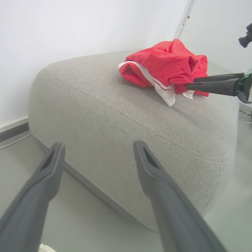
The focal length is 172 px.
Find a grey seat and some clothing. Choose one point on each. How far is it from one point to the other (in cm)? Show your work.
Grey seat: pixel (116, 112), depth ≈ 36.6 cm
Clothing: pixel (165, 64), depth ≈ 35.8 cm
Offset in the image plane ≈ 14.2 cm
Depth offset = 36.6 - 35.8 = 0.8 cm
Total distance = sqrt(offset in the image plane^2 + depth offset^2) = sqrt(14.2^2 + 0.8^2) = 14.2 cm
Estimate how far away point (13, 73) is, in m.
0.550
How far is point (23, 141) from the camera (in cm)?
66.4
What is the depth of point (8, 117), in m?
0.640
